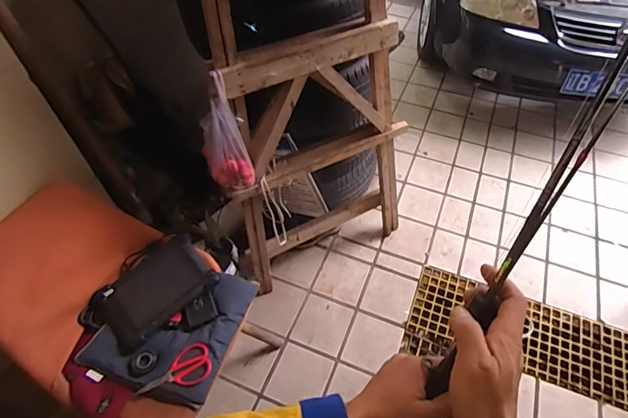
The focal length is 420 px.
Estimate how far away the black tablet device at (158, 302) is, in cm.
123.5
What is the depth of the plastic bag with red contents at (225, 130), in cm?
121.3
